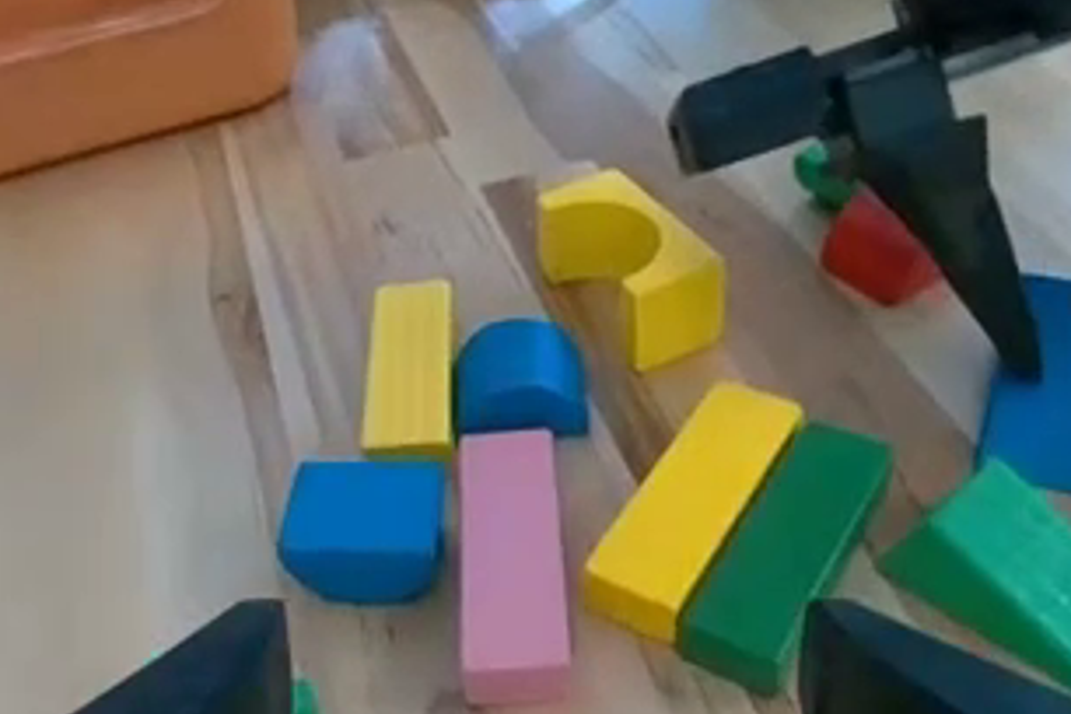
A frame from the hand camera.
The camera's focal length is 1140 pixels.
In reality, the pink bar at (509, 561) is 2.5 cm wide.
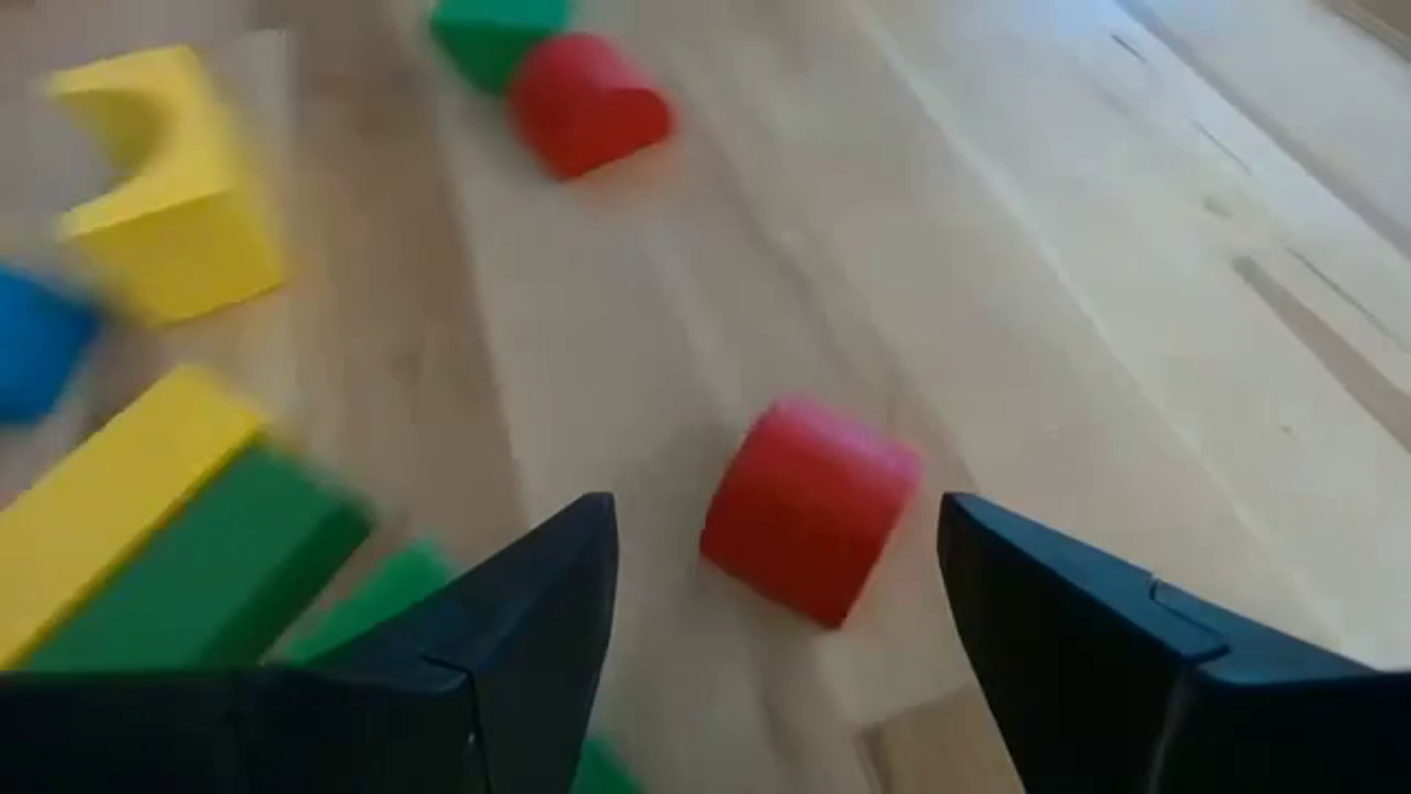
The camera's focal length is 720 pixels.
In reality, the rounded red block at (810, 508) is 3.0 cm wide.
